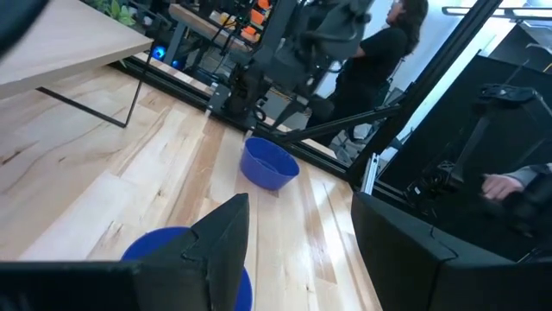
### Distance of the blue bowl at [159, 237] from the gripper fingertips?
0.212 m

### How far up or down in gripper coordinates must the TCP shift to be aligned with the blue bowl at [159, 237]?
down by 0.109 m

